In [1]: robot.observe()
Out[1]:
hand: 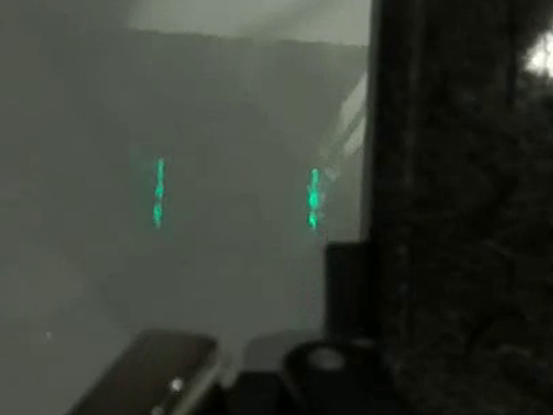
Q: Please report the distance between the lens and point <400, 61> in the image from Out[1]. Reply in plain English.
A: About 14.7 cm from the camera.
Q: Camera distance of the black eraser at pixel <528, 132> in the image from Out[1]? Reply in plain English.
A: Around 14.7 cm.
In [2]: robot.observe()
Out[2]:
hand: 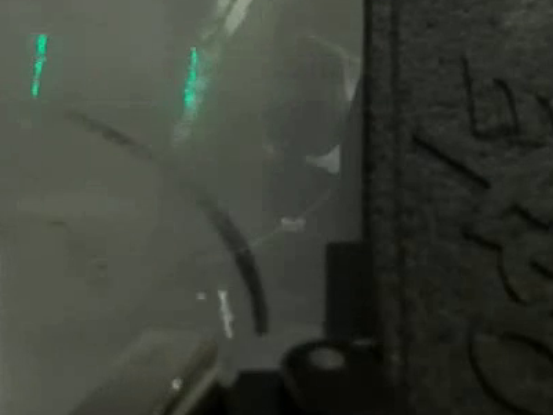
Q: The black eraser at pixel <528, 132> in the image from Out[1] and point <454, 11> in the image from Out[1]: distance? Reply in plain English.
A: I get 2.1 cm.
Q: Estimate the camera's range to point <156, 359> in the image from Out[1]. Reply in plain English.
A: About 12.0 cm.
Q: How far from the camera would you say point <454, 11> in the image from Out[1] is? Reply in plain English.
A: About 14.4 cm.
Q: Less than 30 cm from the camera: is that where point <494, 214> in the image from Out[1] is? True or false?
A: true
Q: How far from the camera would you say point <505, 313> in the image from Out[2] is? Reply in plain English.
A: Roughly 16.3 cm from the viewpoint.
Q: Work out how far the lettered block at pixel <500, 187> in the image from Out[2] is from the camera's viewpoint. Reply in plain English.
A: That's 17.6 cm.
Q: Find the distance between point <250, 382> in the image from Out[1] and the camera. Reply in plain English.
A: 12.7 cm, roughly.
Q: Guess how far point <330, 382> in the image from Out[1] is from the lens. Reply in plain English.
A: The depth is 11.7 cm.
